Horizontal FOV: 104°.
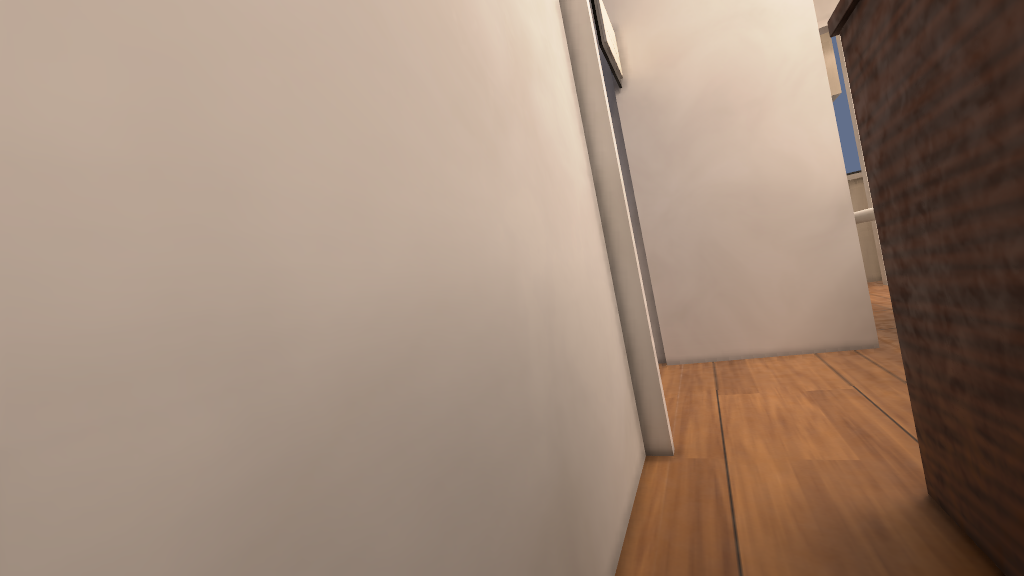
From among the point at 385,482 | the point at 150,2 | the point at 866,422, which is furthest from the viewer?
the point at 866,422

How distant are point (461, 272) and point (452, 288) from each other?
0.085ft

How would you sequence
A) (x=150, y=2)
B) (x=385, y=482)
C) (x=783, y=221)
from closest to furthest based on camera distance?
(x=150, y=2), (x=385, y=482), (x=783, y=221)

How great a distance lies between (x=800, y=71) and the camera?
162.6 centimetres

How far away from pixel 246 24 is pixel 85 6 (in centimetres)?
8.0

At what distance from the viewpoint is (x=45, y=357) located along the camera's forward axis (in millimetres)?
145

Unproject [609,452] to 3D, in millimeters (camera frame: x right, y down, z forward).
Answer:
(187, 315, 769)

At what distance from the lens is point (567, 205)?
0.80 metres

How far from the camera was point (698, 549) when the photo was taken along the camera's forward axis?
0.69 meters

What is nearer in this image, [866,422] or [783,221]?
[866,422]

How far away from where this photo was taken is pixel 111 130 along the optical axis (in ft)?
0.57

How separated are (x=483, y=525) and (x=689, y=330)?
1.74 meters

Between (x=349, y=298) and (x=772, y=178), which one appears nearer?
(x=349, y=298)

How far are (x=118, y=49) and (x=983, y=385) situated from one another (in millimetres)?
876

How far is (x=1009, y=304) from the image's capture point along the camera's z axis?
44.0cm

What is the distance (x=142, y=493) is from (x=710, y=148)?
204.5 centimetres

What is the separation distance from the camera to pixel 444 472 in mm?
331

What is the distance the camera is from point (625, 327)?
106.5cm

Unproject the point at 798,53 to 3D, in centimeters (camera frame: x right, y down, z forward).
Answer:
(116.0, -95.0, 162.4)

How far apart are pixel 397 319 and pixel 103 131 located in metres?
0.19

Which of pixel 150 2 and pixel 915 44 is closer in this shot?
pixel 150 2

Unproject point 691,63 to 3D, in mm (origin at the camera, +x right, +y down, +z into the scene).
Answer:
(800, -1001, 1787)

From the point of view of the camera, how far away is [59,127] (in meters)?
0.16
